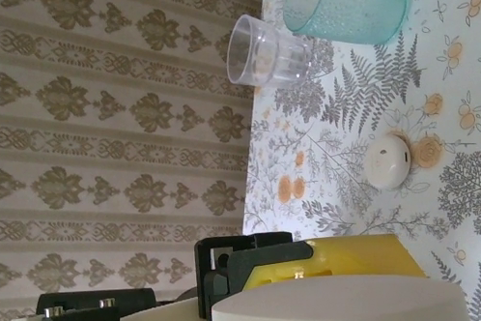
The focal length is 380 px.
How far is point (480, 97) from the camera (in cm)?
27.9
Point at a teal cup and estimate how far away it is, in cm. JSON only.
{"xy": [344, 2], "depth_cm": 30.6}
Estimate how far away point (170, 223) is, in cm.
69.4
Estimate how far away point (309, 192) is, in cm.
48.3
